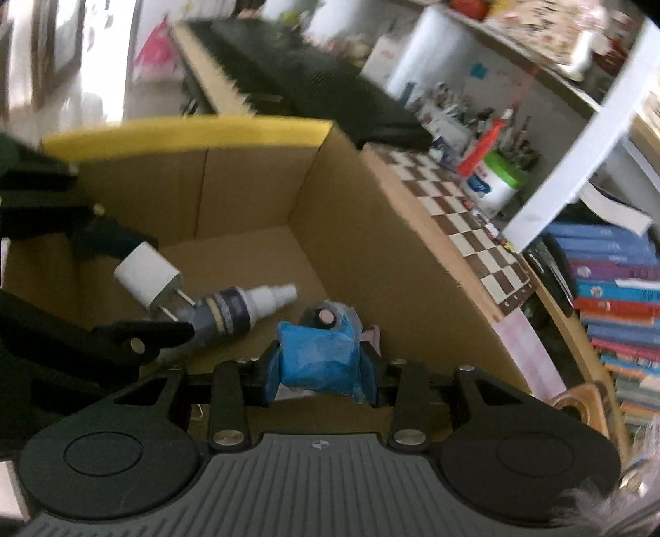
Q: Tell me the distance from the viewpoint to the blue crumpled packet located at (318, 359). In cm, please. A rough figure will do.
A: about 13 cm
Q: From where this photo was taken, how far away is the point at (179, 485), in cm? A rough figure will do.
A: about 4 cm
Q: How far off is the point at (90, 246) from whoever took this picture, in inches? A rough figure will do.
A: about 5 in
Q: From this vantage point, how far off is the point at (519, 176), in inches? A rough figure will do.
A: about 18 in
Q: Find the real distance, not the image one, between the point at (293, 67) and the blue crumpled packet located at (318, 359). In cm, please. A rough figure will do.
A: about 60 cm
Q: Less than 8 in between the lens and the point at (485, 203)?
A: no
